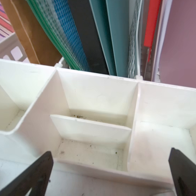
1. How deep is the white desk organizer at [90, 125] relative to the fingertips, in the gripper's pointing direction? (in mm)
29 millimeters
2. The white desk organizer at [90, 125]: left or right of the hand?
left
